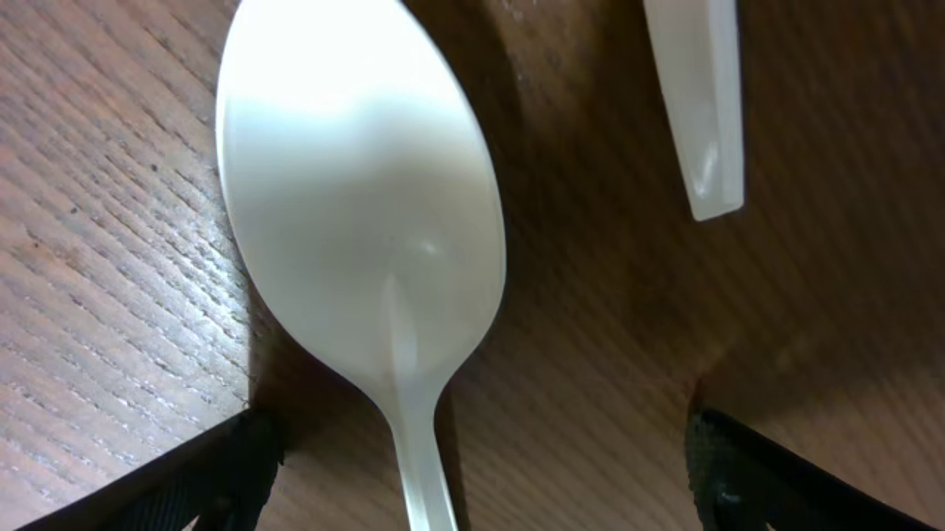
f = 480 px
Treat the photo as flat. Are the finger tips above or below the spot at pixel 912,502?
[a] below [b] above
[b]
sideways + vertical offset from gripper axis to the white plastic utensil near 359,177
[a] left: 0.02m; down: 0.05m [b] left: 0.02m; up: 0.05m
[b]
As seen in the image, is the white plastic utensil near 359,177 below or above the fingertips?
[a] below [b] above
[b]
